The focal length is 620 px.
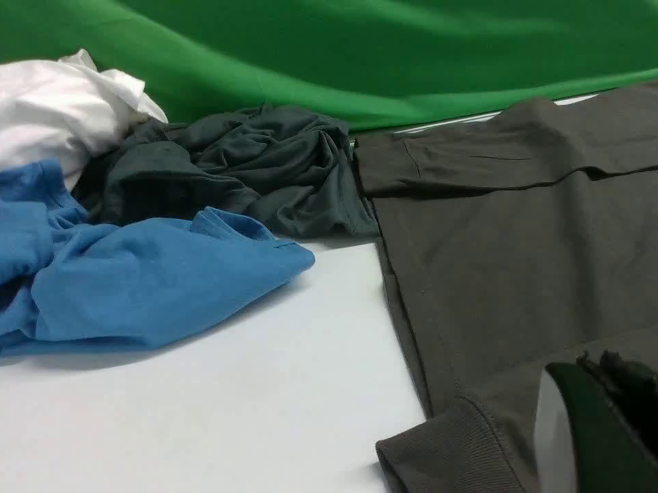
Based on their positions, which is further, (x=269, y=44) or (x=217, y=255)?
(x=269, y=44)

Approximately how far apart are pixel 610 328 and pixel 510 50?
0.37 metres

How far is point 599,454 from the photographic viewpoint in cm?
8.5

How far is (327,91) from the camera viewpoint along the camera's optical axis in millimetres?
622

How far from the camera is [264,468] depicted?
0.30 metres

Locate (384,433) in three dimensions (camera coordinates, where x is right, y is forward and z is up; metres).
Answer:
(0.028, 0.309, -0.094)

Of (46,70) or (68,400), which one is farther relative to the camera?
(46,70)

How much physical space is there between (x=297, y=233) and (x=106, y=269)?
147 millimetres

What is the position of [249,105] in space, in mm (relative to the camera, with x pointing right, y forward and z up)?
(-77, 607, 137)

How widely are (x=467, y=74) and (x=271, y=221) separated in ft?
0.92

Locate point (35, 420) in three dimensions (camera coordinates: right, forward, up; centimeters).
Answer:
(-16.3, 35.4, -9.7)

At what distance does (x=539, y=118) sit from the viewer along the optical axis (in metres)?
0.59

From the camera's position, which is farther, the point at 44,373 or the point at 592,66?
the point at 592,66

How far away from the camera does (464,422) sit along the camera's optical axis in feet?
0.99

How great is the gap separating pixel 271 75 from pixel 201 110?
0.248 ft

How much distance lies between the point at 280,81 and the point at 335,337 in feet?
1.06

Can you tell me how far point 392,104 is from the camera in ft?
2.09

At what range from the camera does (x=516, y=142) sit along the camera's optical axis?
0.57 metres

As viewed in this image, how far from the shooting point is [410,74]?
0.62 meters

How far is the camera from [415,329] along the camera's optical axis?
36.8 cm

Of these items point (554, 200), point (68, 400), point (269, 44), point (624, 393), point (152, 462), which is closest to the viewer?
point (624, 393)

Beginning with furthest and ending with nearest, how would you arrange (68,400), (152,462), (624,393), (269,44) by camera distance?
(269,44), (68,400), (152,462), (624,393)

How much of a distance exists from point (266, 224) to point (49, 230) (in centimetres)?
15.6
